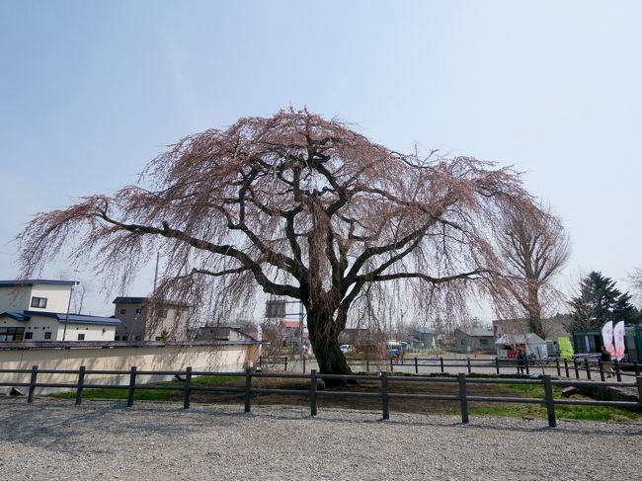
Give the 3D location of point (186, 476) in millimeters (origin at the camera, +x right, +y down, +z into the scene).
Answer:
(-1521, 2663, 4453)

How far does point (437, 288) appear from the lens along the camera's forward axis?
9.14 m

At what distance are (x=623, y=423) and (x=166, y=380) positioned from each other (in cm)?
1567

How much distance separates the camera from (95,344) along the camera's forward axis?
1412cm

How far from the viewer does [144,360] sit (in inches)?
611

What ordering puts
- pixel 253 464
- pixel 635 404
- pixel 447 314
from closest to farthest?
pixel 253 464
pixel 635 404
pixel 447 314

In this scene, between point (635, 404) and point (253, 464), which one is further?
point (635, 404)

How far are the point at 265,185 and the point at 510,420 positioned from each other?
6814 millimetres

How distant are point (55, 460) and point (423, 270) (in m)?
7.26

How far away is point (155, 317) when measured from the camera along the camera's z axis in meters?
9.10

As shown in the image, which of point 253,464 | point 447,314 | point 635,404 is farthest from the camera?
point 447,314

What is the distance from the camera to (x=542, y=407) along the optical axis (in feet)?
31.1

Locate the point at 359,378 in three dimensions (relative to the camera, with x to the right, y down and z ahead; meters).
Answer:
(1.06, 3.87, 11.05)

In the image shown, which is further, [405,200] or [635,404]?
[405,200]

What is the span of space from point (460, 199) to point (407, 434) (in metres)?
5.10

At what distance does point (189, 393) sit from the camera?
871 centimetres

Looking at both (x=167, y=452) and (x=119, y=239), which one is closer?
(x=167, y=452)

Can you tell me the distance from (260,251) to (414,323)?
12.8ft

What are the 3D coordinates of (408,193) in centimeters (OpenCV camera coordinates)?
(200, -109, 905)

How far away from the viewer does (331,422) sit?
7.24m

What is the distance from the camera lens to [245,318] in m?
8.55

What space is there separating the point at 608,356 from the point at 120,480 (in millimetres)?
22451

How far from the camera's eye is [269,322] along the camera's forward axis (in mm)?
8508
